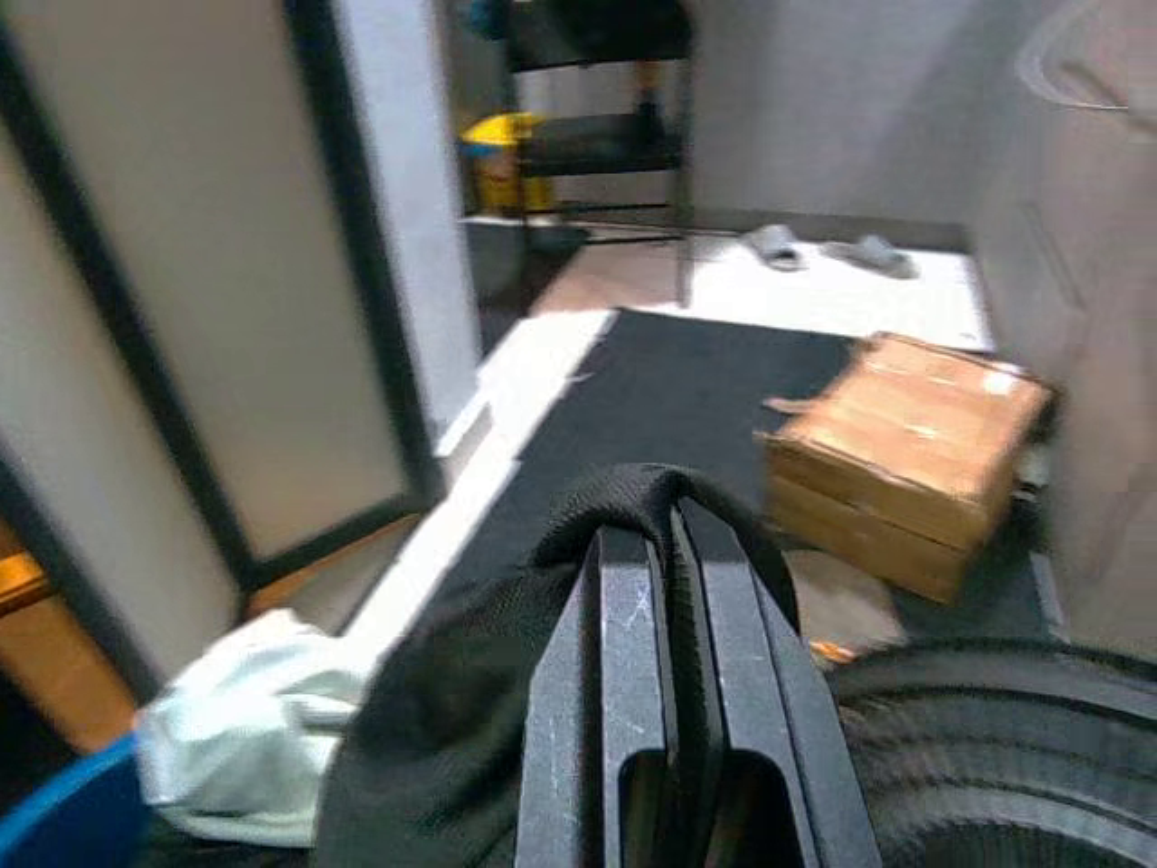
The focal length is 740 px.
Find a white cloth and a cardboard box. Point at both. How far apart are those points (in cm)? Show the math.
White cloth: pixel (239, 736), depth ≈ 31.3 cm
Cardboard box: pixel (893, 474), depth ≈ 95.7 cm
Difference across the image ≈ 56.0 cm
Depth difference = 95.7 − 31.3 = 64.4 cm
Straight-line distance = √(difference across the image² + depth difference²) = √(56.0² + 64.4²) = 85.3 cm
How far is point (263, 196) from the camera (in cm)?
87.5
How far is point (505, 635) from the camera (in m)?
0.112
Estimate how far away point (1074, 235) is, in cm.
109.0
